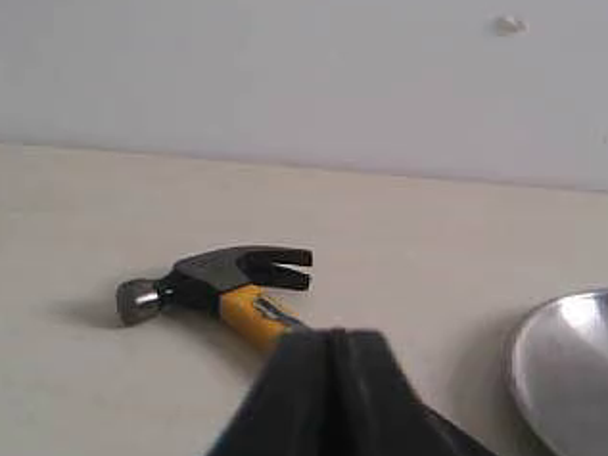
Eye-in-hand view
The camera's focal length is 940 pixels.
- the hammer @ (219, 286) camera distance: 516 millimeters
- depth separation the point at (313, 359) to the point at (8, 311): 407 millimeters
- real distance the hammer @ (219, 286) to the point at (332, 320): 67 millimeters
